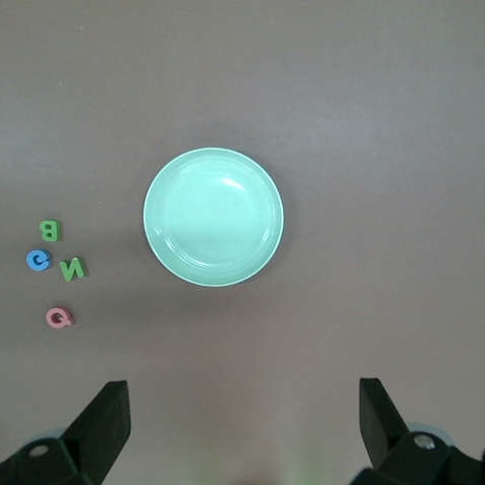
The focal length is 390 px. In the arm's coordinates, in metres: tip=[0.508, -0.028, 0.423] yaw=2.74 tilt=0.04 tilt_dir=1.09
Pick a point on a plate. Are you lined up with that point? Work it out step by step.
Plate: at (212, 204)
Spot straight below the gripper: (260, 239)
Error right in the picture ≈ -0.070 m
Error up in the picture ≈ 0.052 m
Picture right, in the arm's axes = (cos(yaw), sin(yaw)) = (cos(2.74), sin(2.74)) = (-0.920, 0.391)
Picture up, in the arm's axes = (-sin(yaw), cos(yaw)) = (-0.391, -0.920)
Move = error right * picture right + error up * picture up = -0.070 * (-0.920, 0.391) + 0.052 * (-0.391, -0.920) = (0.044, -0.075) m
Target = tip + move = (0.508, -0.028) + (0.044, -0.075) = (0.552, -0.103) m
Distance to move = sqrt(0.044^2 + (-0.075)^2) = 0.087 m
Lined up (within 0.02 m)? 0.087 >= 0.02, so no
